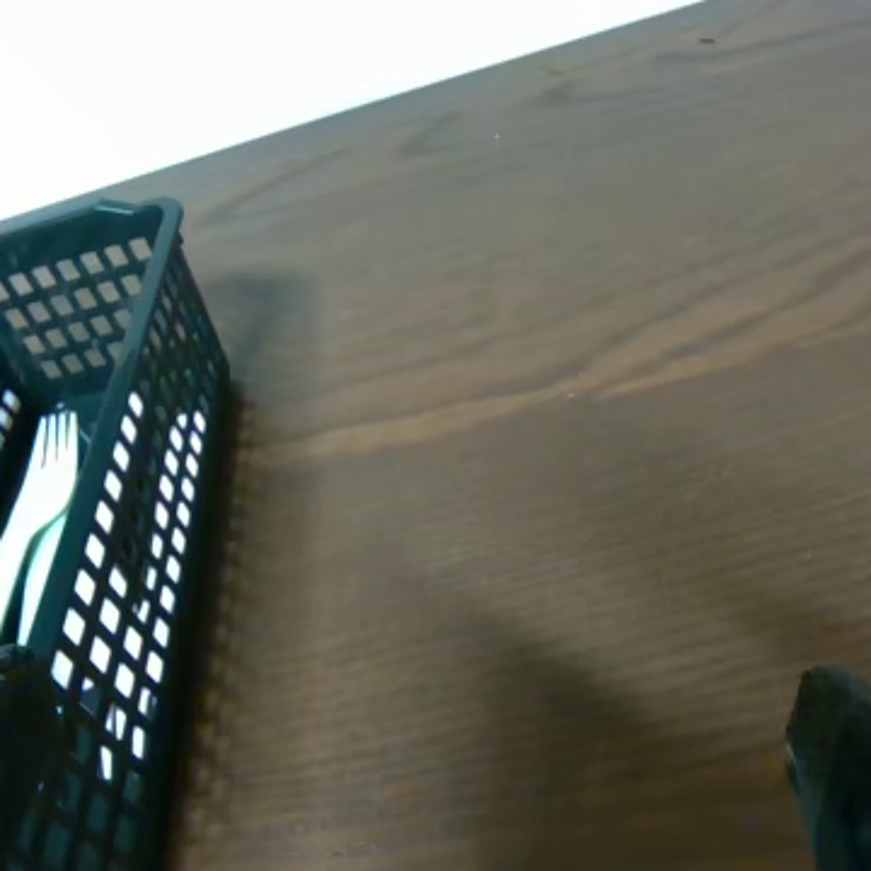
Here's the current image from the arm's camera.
- is the gripper right of the black basket at (61, 322)
(yes/no)
- Yes.
- For alignment with the fork, what lateral step should the arm take in centimetres? Roughly is fine. Don't use digits.
- Left by sixteen centimetres.
- distance from camera to the fork in centimetres? Roughly is fine. Don't use digits.
- Thirty-four centimetres.
- fingertips to the black basket at (61, 322), forward component along the gripper's pointing direction only in centimetres? Roughly is fine. Don't use digits.
- Twenty-eight centimetres.
